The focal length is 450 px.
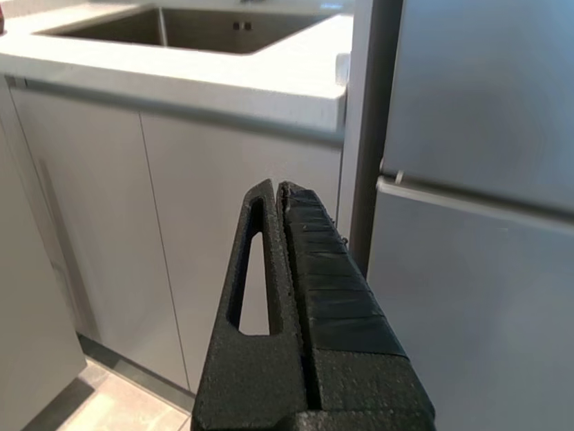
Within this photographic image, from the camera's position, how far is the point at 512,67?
34.1 centimetres

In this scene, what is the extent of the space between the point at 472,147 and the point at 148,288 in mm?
677

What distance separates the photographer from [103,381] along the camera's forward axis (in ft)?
3.656

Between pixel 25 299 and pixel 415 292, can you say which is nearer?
pixel 415 292

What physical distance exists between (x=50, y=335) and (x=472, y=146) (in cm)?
91.2

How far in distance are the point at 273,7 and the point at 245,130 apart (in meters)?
0.565

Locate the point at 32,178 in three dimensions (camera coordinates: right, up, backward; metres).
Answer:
(-0.518, 0.076, -0.843)

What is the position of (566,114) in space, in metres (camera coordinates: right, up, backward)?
(0.201, 0.073, -0.338)

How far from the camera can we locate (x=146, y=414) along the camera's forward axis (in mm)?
1048

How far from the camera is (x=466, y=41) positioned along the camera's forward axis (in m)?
0.349

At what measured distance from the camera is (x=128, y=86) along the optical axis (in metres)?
0.590

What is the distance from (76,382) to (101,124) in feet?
2.539

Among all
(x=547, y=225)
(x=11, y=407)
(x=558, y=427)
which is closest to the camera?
(x=547, y=225)

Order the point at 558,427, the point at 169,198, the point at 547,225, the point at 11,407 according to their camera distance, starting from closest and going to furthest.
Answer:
the point at 547,225 < the point at 558,427 < the point at 169,198 < the point at 11,407

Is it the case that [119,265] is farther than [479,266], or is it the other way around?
[119,265]

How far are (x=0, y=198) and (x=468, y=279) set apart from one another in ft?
2.444

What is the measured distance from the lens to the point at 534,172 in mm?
366

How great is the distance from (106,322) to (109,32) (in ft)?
2.233

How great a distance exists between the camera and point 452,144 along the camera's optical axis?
0.388 m

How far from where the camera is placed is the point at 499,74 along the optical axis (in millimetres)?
347

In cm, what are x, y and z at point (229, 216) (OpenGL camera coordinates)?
(-8.9, -0.1, -66.0)

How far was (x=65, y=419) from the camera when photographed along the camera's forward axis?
1.021 meters
